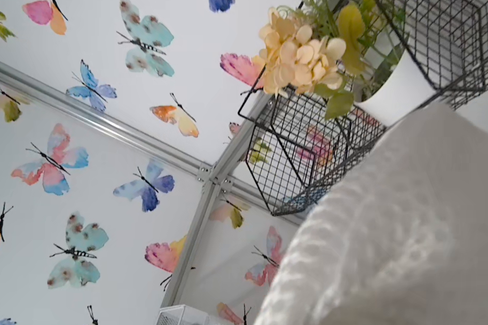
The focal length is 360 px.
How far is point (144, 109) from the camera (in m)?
0.77
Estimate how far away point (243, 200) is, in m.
0.90
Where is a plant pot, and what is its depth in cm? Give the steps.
Pixel: (407, 89)
Opposite edges: (375, 118), (421, 71)
Apparent span = √((421 − 375)² + (118 − 71)²) = 66 px
Physical span ≈ 5.9 cm
Depth = focal length × physical span / apparent span = 360 × 5.9 / 66 = 32.2 cm
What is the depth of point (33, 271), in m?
0.71
